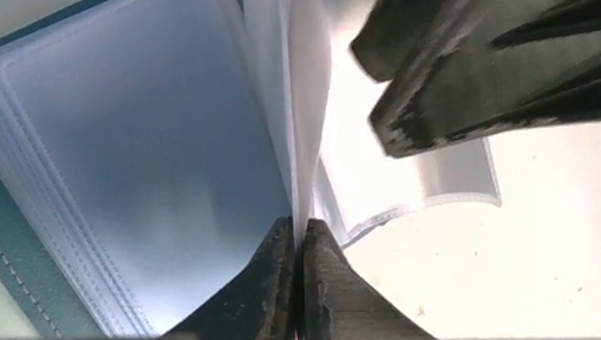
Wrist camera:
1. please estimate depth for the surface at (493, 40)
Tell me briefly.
The surface at (493, 40) sits about 117mm away.
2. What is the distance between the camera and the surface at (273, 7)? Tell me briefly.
The camera is 147mm from the surface at (273, 7).
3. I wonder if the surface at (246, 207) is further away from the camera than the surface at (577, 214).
No
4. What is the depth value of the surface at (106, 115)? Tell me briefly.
About 137mm.
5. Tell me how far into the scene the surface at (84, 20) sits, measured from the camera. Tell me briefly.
Its depth is about 135mm.
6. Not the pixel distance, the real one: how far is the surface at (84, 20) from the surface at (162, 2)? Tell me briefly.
My estimate is 18mm.
